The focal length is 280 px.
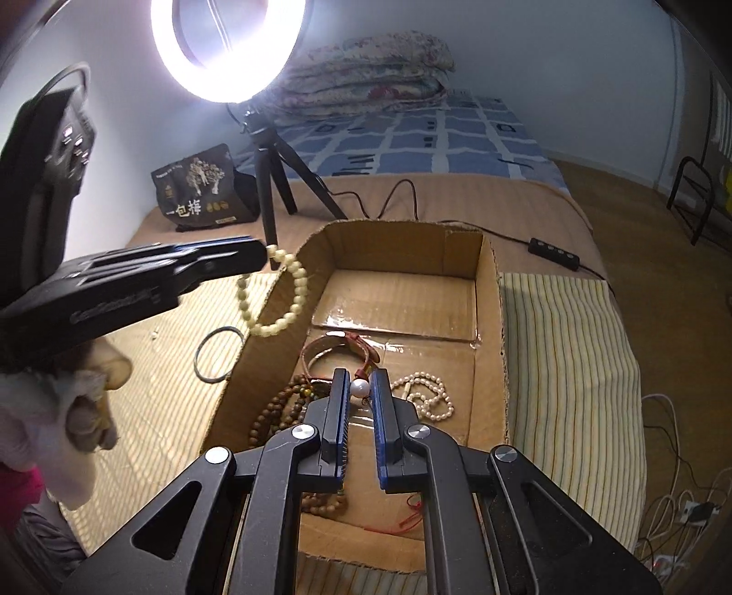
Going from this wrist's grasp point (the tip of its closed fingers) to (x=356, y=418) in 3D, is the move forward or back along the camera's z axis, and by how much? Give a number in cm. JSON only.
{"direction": "forward", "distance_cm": 7.2}

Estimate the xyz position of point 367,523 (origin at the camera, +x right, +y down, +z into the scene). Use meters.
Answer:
(0.005, 0.148, 0.147)

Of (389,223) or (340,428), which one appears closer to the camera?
(340,428)

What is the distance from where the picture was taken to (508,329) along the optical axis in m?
0.226

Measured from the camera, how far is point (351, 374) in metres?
0.227

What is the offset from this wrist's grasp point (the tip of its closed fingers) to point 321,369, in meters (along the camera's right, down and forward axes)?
(-0.034, 0.019, 0.105)

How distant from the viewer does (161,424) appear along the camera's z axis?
223 mm

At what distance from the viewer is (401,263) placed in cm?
28.0

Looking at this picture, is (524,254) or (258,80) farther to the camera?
(524,254)

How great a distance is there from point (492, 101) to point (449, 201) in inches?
39.62

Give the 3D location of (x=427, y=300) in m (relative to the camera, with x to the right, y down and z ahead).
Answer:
(0.063, -0.004, 0.259)

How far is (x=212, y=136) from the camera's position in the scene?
74.4 centimetres

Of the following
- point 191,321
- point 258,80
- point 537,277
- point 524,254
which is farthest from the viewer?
point 191,321

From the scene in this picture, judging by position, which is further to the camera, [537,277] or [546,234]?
[546,234]

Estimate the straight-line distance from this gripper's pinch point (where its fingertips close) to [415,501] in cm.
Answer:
10.4

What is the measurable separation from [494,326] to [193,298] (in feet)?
1.178

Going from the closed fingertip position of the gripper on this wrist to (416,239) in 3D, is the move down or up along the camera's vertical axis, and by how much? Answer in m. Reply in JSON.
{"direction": "up", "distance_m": 0.097}

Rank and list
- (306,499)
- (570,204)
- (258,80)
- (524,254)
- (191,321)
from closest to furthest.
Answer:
1. (306,499)
2. (258,80)
3. (524,254)
4. (191,321)
5. (570,204)

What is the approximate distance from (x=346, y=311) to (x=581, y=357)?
22.7 cm

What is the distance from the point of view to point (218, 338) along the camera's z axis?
0.285 m

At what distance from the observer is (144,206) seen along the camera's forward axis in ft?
1.888

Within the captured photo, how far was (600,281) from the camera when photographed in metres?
0.228

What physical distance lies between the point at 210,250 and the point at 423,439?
121 millimetres

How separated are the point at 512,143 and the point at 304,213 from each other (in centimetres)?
54.5

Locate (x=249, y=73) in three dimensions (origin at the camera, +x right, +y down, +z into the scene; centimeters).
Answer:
(-10.9, -22.6, 19.1)

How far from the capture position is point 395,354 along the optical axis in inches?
9.08

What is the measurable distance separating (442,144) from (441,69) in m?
0.429
